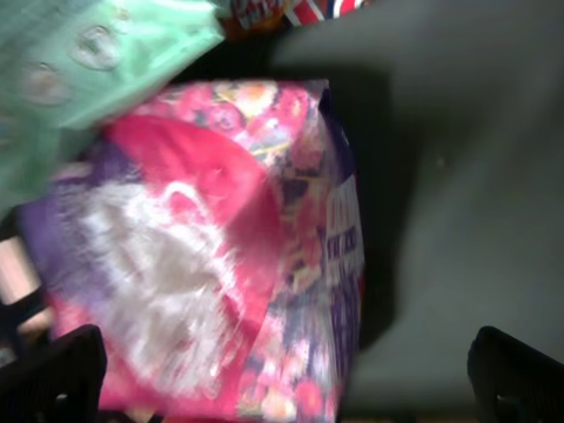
the mint-green packet alignment move from the gripper axis = 0.07 m left, 0.06 m up
remaining fingertip advance to the mint-green packet = 0.04 m
